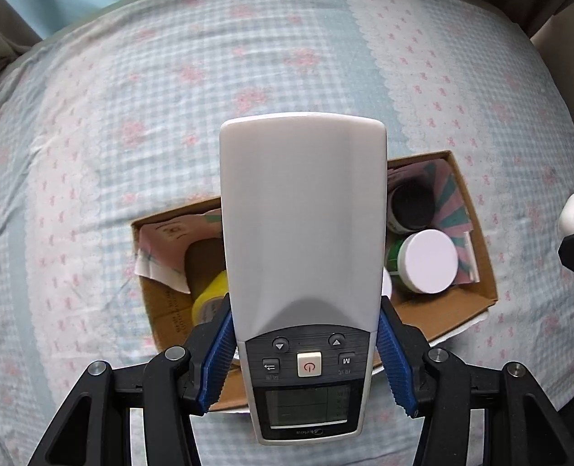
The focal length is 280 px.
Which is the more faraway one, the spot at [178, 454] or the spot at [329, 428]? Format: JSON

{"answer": "spot at [329, 428]"}

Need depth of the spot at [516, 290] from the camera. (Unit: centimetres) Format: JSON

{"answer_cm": 36.2}

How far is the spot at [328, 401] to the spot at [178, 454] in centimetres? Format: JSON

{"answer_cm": 7.3}

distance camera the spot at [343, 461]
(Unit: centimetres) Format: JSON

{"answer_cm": 26.3}

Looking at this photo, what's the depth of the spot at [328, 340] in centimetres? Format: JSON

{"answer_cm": 9.5}

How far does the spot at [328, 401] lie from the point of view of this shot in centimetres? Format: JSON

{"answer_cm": 9.9}

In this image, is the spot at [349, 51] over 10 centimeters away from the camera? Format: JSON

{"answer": true}

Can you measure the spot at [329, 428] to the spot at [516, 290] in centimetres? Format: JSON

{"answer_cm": 46.6}

